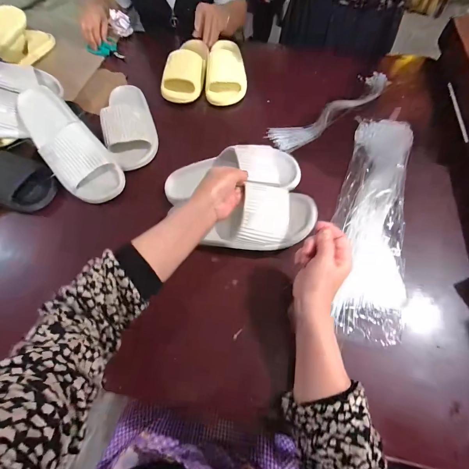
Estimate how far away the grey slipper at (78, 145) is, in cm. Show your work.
Opposite edges: (27, 89), (109, 201)
True size parallel to the image plane ≈ 27.3 cm
Size in the image = √((109 − 27)² + (201 − 89)²) = 139 px
Focal length ≈ 260 px
Depth = focal length × true size ÷ size in the image = 260 × 27.3 ÷ 139 = 51.1 cm
